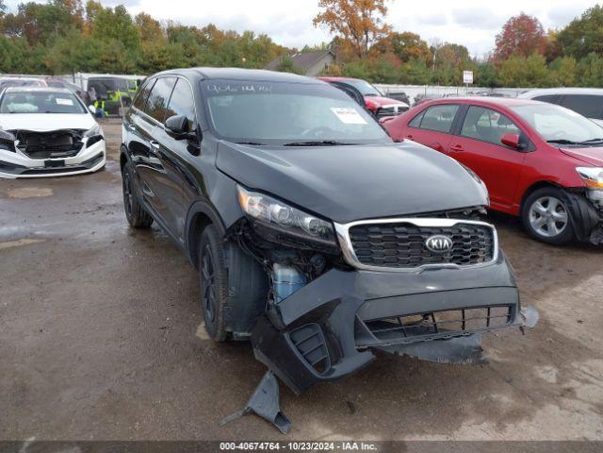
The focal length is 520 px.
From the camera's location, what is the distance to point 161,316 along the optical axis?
152 inches

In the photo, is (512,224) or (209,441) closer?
(209,441)

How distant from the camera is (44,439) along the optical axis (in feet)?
8.34

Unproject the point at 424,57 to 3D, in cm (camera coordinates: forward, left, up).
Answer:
(6241, -1485, 2042)

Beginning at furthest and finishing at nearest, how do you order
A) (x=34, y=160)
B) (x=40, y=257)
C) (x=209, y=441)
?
(x=34, y=160), (x=40, y=257), (x=209, y=441)

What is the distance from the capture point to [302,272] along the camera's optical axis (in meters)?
2.77

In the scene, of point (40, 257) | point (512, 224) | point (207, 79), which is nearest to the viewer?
point (207, 79)

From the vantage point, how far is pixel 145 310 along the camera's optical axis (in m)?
3.96

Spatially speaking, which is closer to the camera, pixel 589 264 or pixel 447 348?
pixel 447 348

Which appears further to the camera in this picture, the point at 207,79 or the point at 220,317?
the point at 207,79

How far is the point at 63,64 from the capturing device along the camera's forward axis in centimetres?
3697

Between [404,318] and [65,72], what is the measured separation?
133 ft

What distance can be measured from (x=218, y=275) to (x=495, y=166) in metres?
4.42

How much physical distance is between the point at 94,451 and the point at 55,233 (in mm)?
3982

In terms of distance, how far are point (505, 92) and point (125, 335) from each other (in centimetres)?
3488

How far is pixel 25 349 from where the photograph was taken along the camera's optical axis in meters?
3.35

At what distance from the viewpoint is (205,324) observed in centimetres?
347

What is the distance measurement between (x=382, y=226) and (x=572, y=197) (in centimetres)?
378

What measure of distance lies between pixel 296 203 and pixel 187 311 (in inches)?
65.1

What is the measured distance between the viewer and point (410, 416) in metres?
2.77

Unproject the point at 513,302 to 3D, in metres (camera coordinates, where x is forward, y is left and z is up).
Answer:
(2.87, -1.18, -0.42)

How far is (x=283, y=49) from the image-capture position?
7556 cm

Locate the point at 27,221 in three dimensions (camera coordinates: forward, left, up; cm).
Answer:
(633, 335, 6)
